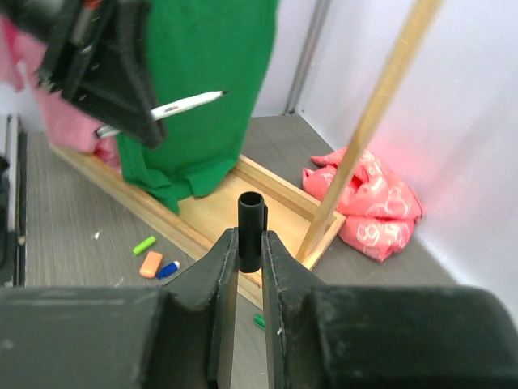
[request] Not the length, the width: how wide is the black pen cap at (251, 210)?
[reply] I'd estimate 0.010 m.
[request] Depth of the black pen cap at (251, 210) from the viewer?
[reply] Around 0.130 m.
